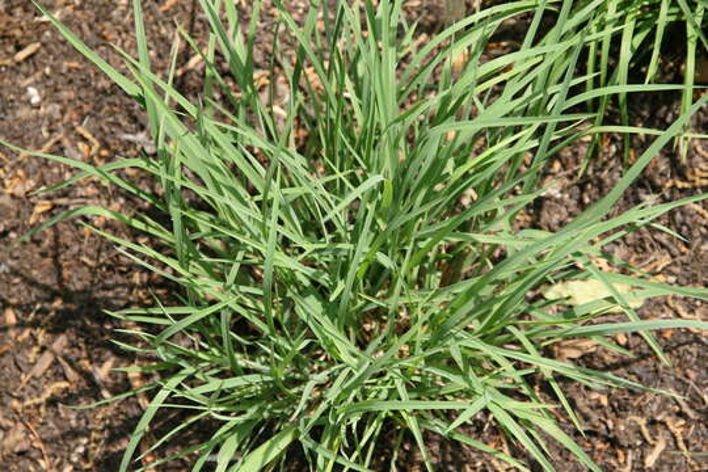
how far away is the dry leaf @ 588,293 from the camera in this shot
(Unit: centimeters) About 72.1 cm from the camera.
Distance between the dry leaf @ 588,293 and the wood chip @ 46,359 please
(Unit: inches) Roughly 14.1 in in a straight line.
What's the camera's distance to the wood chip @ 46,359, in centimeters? The camera is 74.0 cm from the wood chip @ 46,359.
